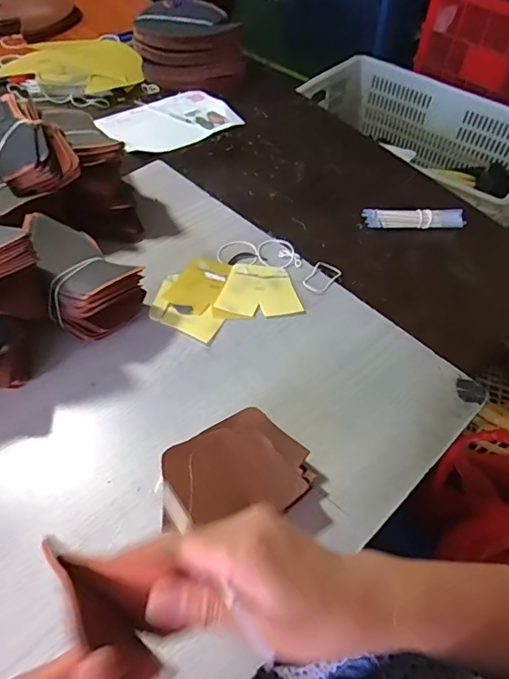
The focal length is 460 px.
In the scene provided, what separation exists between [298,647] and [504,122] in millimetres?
1350

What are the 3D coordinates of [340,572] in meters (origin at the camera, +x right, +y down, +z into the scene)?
(0.048, 0.131, 0.250)

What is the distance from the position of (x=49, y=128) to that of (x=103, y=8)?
83.5 centimetres

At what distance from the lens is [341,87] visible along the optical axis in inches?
57.98

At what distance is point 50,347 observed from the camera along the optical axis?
0.48 meters

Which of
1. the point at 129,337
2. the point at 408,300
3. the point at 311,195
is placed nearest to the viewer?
the point at 129,337

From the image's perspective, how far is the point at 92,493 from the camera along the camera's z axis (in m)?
0.39

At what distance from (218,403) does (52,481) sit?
0.16 metres

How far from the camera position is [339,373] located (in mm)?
482

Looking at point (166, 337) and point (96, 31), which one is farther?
point (96, 31)

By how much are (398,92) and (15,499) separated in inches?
56.15

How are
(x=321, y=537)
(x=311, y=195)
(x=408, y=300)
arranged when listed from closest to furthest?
1. (x=321, y=537)
2. (x=408, y=300)
3. (x=311, y=195)

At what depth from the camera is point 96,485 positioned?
0.40 metres

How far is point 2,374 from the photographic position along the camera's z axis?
0.43 m

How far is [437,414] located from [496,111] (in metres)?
1.07

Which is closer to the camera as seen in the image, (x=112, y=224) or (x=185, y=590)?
(x=185, y=590)

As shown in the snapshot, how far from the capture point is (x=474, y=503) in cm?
81.1

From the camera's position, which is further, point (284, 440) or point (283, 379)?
point (283, 379)

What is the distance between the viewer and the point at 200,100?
86.9 centimetres

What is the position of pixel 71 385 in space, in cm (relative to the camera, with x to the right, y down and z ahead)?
(-18.1, 4.6, 46.1)

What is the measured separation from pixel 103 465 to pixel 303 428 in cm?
18.5

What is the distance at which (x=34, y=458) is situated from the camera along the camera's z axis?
414mm

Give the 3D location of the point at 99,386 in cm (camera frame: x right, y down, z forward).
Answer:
(-15.4, 4.7, 46.2)
